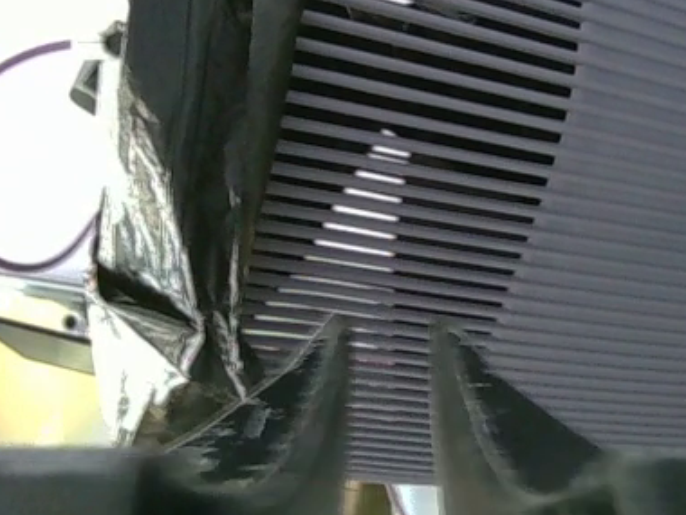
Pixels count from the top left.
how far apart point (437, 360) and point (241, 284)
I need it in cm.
6.1 cm

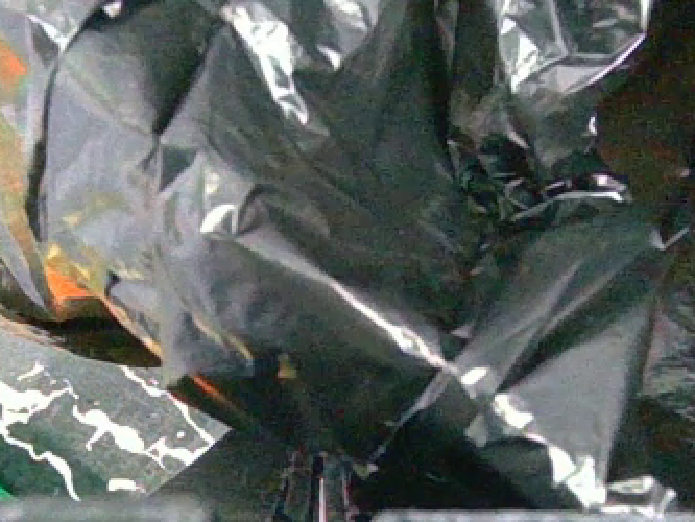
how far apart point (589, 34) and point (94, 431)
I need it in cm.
30.8 cm

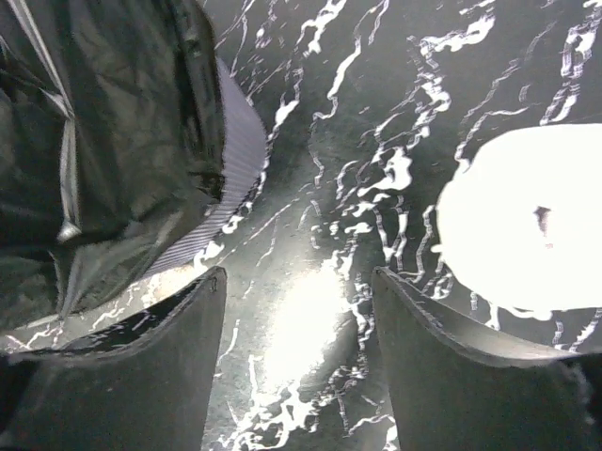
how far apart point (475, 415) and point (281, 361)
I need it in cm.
32.6 cm

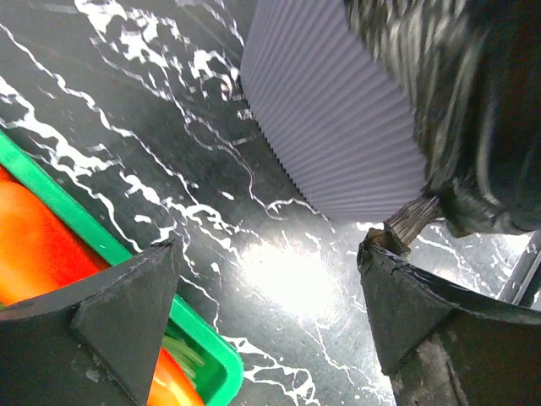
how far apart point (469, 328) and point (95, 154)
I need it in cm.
25.9 cm

